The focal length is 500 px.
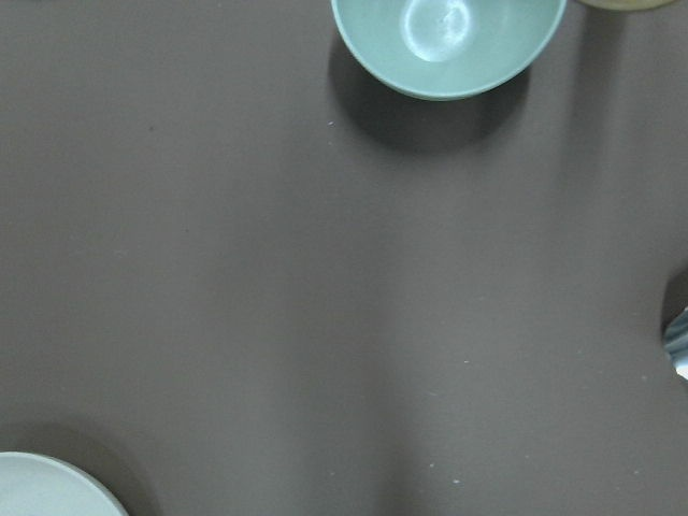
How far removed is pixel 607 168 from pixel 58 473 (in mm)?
437

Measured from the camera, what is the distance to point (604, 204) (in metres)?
0.325

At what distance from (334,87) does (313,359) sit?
0.625 ft

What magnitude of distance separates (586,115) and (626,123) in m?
0.025

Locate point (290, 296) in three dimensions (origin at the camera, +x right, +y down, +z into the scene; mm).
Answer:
(-39, 28, 351)

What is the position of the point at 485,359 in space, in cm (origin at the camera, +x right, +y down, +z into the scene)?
(9.5, 7.0, 33.6)

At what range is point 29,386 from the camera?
37.6 cm

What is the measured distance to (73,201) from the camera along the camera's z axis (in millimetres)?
370

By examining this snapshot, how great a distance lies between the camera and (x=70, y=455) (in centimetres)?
37.3

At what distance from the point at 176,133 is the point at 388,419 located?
25.3 cm

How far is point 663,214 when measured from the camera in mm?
321

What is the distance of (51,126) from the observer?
370 mm

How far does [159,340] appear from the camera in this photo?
0.363 metres

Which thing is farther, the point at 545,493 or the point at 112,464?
the point at 112,464

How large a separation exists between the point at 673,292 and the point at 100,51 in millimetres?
432

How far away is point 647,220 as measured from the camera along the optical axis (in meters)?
0.322

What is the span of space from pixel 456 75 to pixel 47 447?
0.400m

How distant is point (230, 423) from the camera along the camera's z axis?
357 mm

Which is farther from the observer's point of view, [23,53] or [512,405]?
[23,53]

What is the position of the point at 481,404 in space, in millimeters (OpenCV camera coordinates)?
(92, 101, 337)

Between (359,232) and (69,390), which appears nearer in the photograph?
(359,232)
